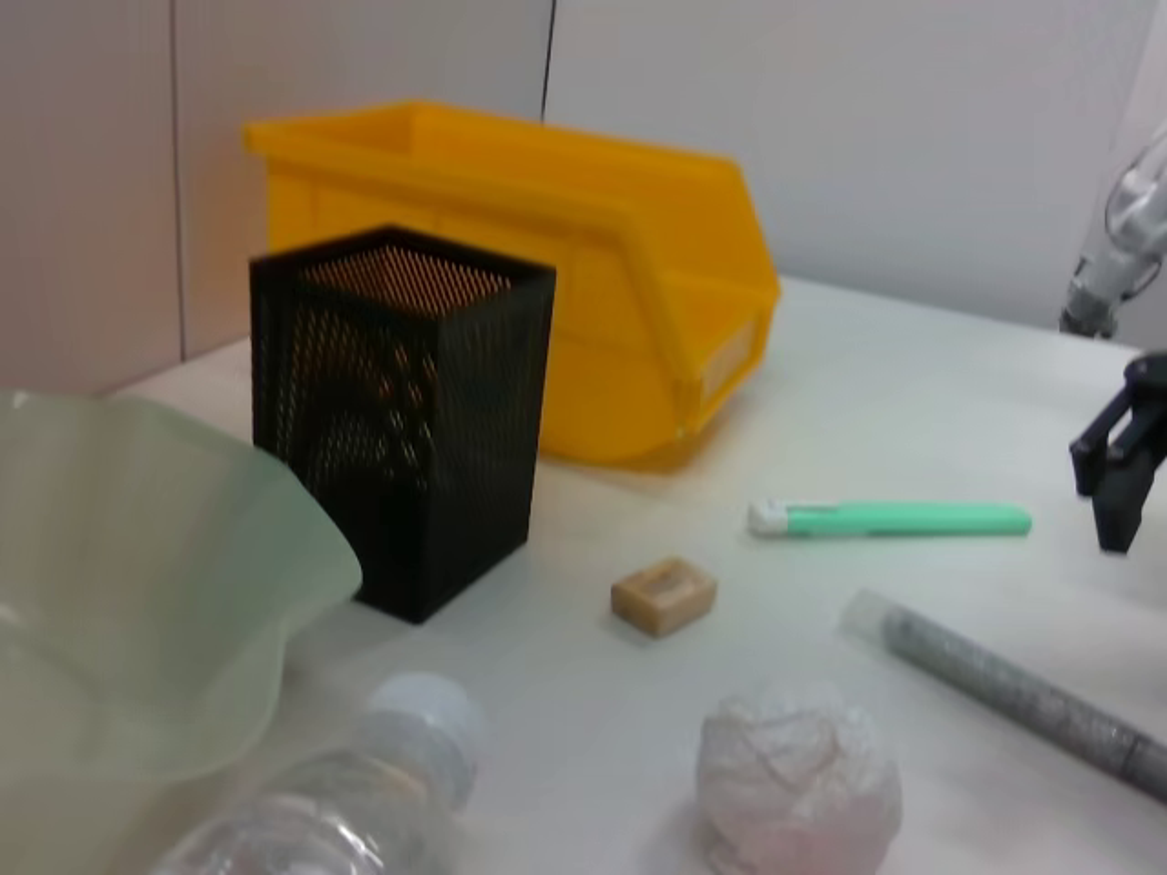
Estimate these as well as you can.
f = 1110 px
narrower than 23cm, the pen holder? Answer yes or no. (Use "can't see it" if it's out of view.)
Yes
